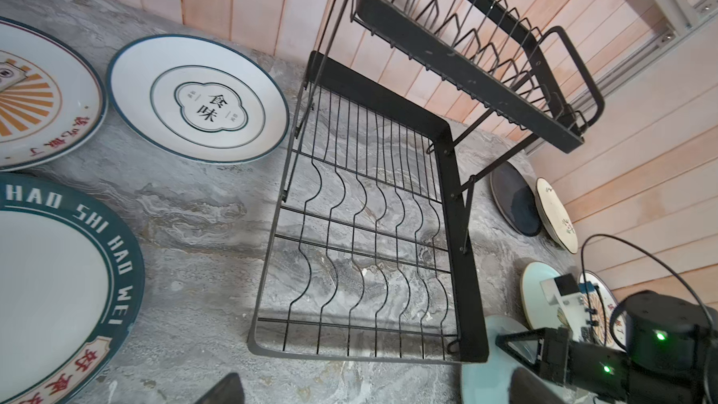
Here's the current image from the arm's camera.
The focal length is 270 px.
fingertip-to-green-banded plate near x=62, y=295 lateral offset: 10.5 in left
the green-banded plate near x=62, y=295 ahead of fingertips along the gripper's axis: 5.0 in
